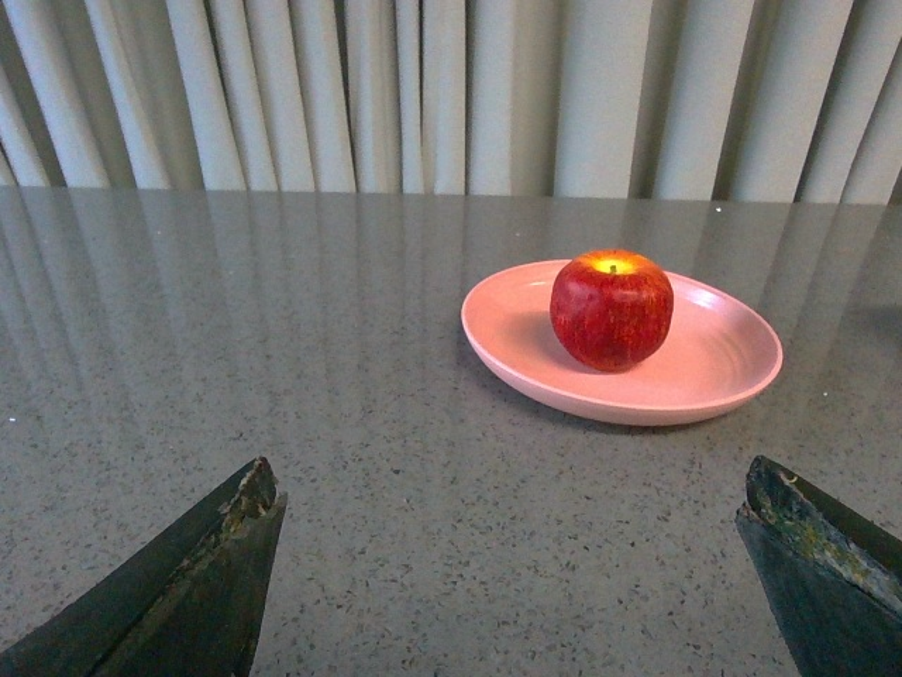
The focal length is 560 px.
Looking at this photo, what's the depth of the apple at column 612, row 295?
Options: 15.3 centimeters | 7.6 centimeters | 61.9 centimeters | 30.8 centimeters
30.8 centimeters
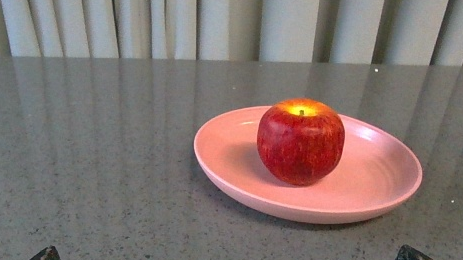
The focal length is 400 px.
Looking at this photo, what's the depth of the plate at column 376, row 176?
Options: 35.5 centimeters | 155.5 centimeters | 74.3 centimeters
35.5 centimeters
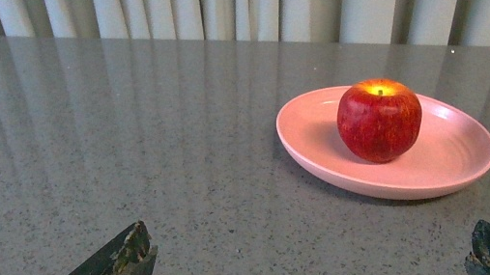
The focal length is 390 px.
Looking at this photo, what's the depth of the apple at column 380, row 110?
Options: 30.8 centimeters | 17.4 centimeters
30.8 centimeters
